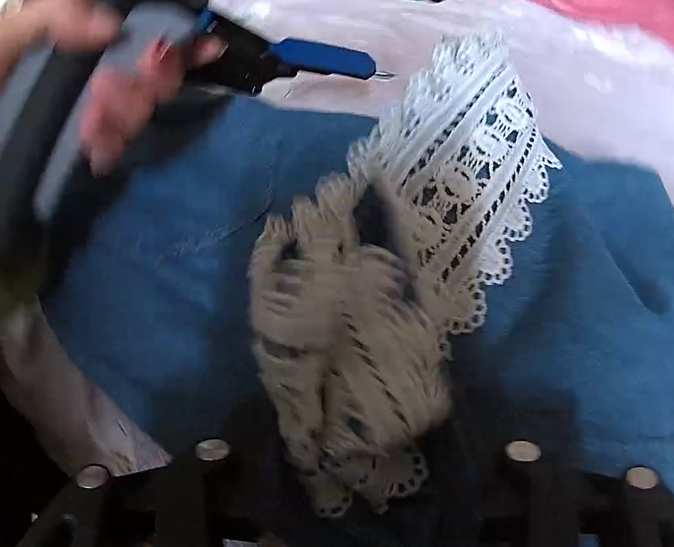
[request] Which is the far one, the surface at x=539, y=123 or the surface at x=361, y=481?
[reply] The surface at x=539, y=123.
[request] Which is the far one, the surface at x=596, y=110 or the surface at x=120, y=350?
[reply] The surface at x=596, y=110.
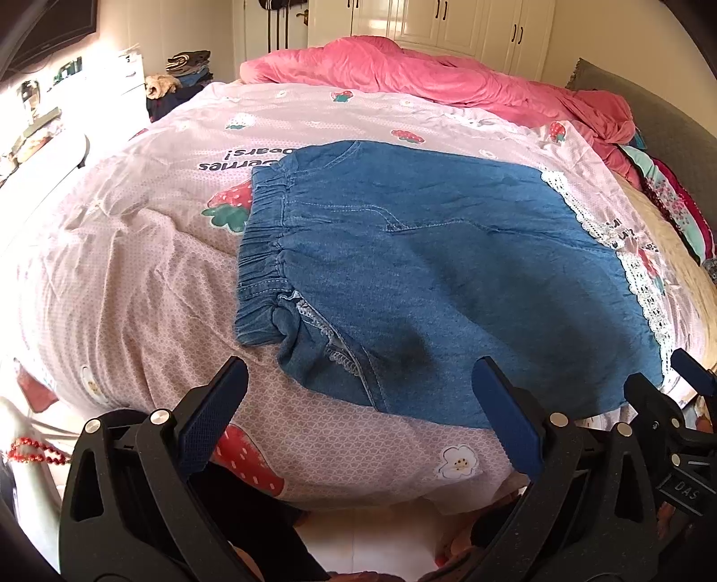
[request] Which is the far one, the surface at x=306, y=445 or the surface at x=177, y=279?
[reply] The surface at x=177, y=279.
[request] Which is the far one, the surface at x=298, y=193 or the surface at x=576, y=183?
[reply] The surface at x=576, y=183.
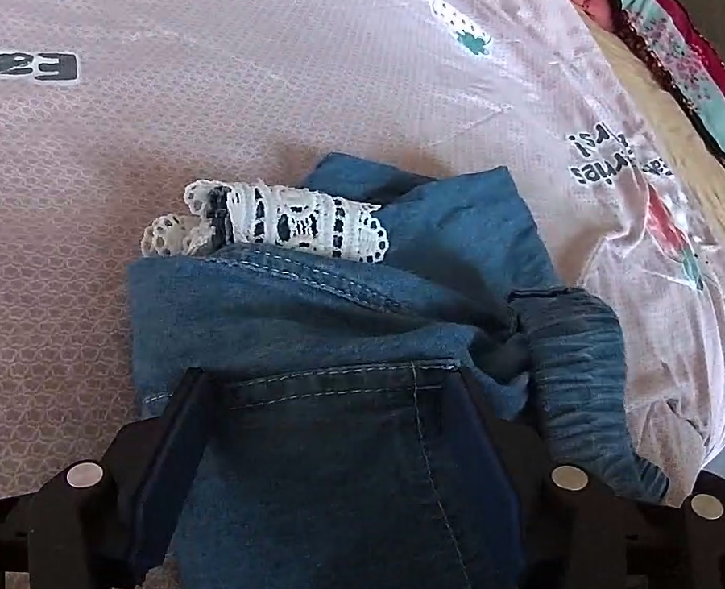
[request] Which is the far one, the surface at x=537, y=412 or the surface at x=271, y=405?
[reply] The surface at x=537, y=412.
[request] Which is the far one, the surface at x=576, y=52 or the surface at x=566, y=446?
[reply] The surface at x=576, y=52.
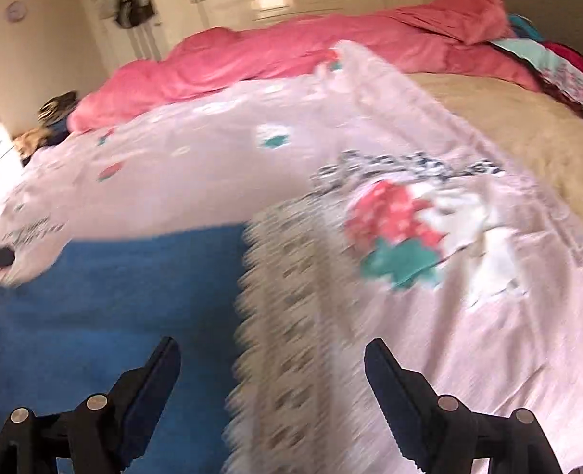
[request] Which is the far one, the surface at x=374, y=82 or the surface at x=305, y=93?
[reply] The surface at x=305, y=93.
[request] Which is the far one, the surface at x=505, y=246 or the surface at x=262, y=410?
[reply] The surface at x=505, y=246.
